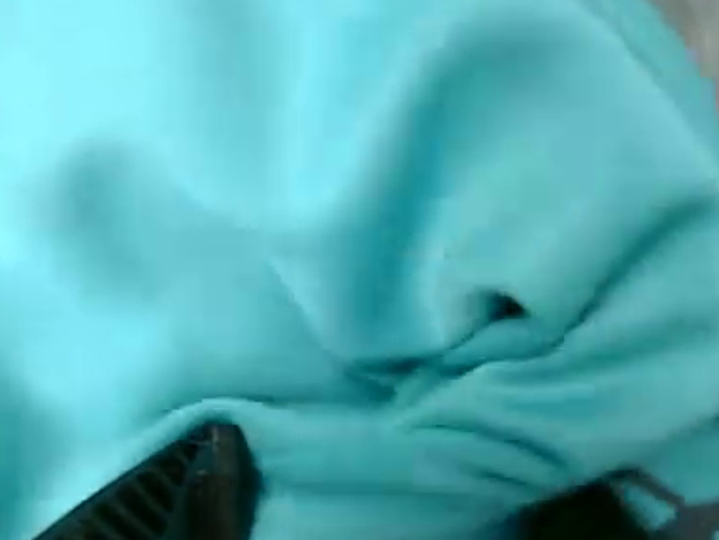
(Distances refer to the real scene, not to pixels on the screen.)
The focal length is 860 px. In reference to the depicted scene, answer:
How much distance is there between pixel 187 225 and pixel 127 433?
0.107 ft

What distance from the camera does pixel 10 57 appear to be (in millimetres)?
121

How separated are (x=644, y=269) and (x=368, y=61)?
46 mm

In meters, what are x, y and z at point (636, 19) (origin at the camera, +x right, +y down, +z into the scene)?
(0.035, -0.032, 0.117)

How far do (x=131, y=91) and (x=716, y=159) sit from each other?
0.258 feet

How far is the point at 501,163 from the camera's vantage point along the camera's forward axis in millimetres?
119

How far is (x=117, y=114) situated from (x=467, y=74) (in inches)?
1.91

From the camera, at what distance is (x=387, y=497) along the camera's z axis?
0.12 metres

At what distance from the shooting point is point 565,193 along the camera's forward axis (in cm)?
11.8

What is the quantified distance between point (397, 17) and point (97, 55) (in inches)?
1.66

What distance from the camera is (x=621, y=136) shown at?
116 mm

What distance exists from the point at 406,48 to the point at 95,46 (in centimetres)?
4.4

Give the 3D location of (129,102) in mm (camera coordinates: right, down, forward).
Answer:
(-33, -24, 121)

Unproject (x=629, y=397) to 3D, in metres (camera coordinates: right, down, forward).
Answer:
(0.036, 0.017, 0.119)

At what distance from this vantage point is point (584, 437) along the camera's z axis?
0.12m

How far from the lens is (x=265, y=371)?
12.5cm

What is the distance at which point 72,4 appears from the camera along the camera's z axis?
0.12 m

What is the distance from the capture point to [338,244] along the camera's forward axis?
0.394 ft
